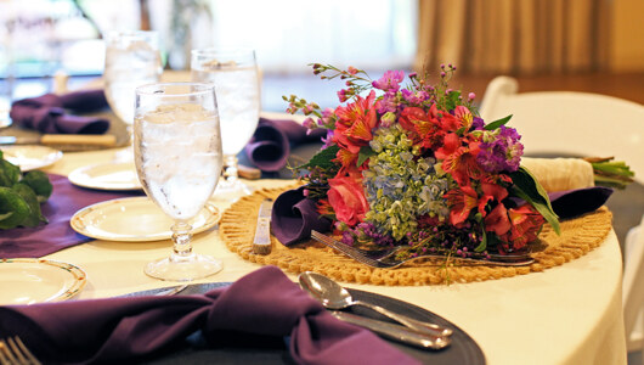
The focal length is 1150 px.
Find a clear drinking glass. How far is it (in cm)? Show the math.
Location: (178, 166)
Edges: (175, 83), (185, 280)
Size in pixels = √((185 - 175)² + (280 - 83)²) = 197 px
Real size ≈ 16.4 cm
Distance from the camera = focal length · real size / size in pixels = 1150 · 16.4 / 197 = 95.7 cm
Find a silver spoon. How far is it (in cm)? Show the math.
Location: (346, 301)
Edges: (299, 280), (450, 335)
Size in pixels = √((450 - 299)² + (335 - 280)²) = 161 px
Real size ≈ 12.6 cm
Distance from the camera = focal length · real size / size in pixels = 1150 · 12.6 / 161 = 90.0 cm
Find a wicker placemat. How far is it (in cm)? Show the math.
Location: (406, 274)
Edges: (224, 241), (592, 248)
Size in pixels = √((592 - 224)² + (248 - 241)²) = 368 px
Real size ≈ 33.1 cm
Distance from the camera = focal length · real size / size in pixels = 1150 · 33.1 / 368 = 103.4 cm
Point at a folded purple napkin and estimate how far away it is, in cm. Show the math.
Location: (308, 218)
Edges: (271, 218), (609, 196)
Size in pixels = √((609 - 271)² + (218 - 196)²) = 339 px
Real size ≈ 32.5 cm
Distance from the camera = focal length · real size / size in pixels = 1150 · 32.5 / 339 = 110.3 cm
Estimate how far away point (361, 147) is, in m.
1.048
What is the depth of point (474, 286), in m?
0.964
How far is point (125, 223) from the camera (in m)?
1.154
